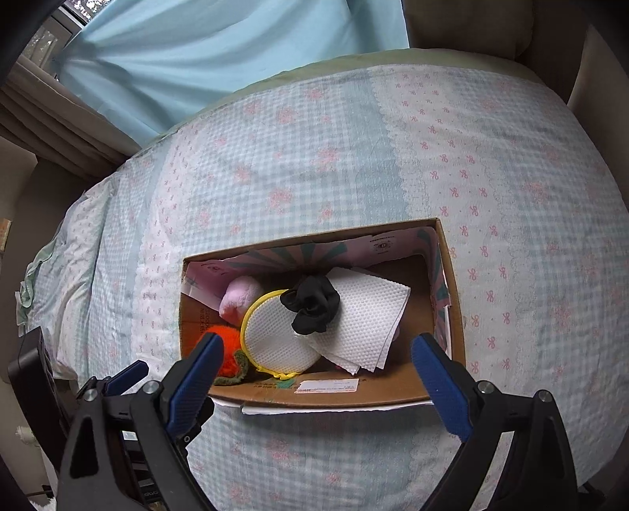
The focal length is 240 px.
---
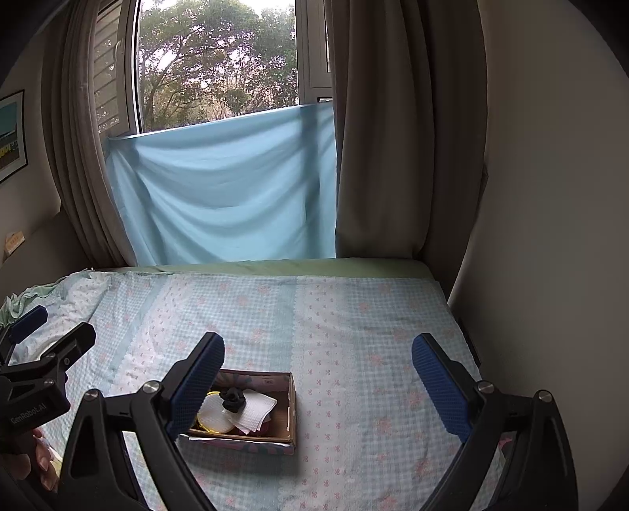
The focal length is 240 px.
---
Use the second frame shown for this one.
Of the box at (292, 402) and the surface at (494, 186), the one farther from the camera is the surface at (494, 186).
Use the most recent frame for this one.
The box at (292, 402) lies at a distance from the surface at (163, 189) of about 116.9 cm.
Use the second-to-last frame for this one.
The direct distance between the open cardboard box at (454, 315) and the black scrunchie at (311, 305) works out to 13.9 cm.
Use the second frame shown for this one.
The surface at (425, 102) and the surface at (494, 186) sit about 38.0 cm from each other.
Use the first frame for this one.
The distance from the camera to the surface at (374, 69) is 42.1 cm.
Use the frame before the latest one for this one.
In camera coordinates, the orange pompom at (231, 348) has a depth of 26.6 cm.
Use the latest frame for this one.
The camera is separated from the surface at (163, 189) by 106.0 cm.
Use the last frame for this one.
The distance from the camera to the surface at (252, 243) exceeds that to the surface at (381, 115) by 55.0 cm.
